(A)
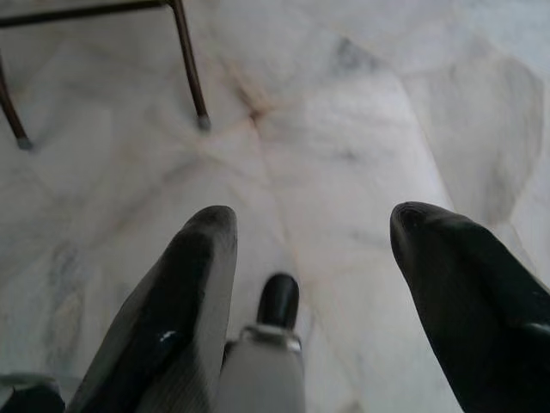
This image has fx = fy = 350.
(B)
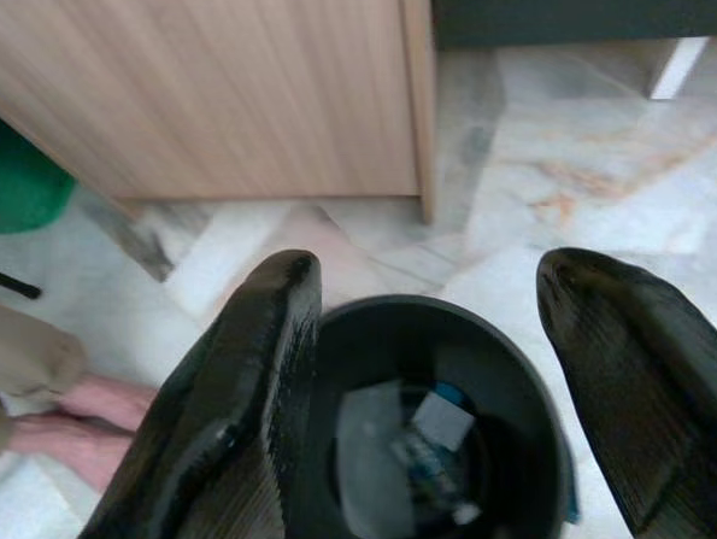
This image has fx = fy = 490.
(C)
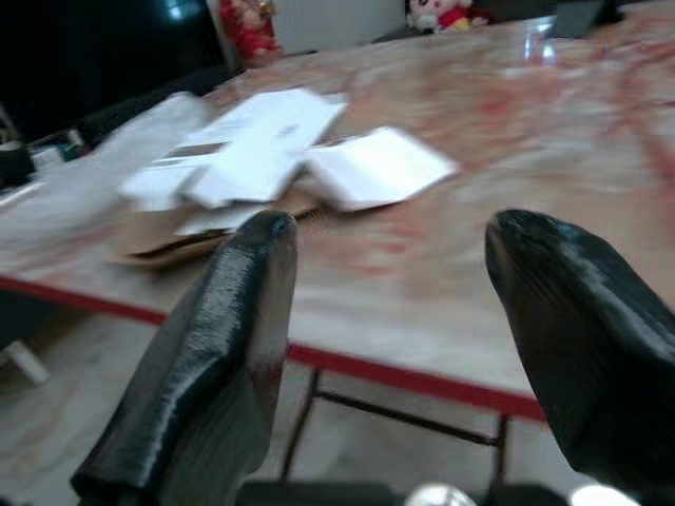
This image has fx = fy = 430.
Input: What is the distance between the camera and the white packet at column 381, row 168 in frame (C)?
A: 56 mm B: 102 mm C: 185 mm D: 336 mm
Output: D
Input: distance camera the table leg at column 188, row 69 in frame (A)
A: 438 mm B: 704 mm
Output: B
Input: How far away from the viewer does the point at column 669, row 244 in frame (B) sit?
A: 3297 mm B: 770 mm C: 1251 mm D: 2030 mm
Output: B
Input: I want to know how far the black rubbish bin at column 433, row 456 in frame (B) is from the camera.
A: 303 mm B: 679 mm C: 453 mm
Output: B
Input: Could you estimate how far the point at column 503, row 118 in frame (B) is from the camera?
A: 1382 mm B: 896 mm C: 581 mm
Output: B
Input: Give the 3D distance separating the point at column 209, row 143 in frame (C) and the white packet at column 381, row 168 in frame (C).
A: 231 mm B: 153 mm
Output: B
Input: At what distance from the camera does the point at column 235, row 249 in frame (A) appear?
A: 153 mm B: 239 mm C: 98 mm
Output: C
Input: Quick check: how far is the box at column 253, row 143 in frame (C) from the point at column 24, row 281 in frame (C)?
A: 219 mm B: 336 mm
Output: A
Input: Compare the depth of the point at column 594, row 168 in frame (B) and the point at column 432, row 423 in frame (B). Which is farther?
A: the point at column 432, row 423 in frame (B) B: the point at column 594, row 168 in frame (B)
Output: B
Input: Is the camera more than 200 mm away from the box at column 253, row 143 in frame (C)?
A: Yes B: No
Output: A
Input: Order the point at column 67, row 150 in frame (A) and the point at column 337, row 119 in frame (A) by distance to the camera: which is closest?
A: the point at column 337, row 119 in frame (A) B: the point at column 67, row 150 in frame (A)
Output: A
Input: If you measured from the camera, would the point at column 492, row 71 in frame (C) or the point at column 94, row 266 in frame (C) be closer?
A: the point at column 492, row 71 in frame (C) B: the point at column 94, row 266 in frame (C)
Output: B
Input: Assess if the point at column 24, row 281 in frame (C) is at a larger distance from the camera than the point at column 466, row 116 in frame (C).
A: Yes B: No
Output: B
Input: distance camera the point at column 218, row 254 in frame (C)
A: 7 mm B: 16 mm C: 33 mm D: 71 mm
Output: D
